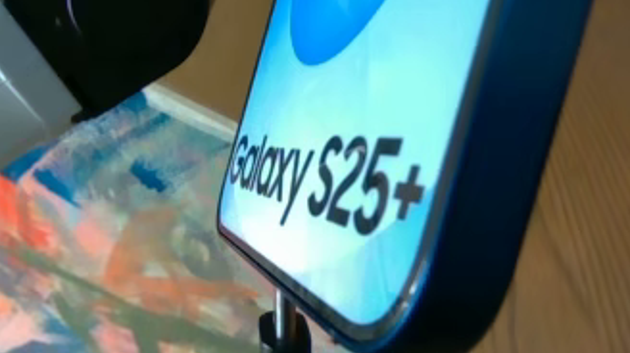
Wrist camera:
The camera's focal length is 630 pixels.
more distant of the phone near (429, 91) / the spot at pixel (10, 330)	The spot at pixel (10, 330)
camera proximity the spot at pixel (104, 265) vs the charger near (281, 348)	The charger near (281, 348)
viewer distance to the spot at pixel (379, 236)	53 mm
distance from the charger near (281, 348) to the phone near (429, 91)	43 mm
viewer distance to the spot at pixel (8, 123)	218 mm
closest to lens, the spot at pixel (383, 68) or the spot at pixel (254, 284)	The spot at pixel (383, 68)
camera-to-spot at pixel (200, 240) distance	1017 mm
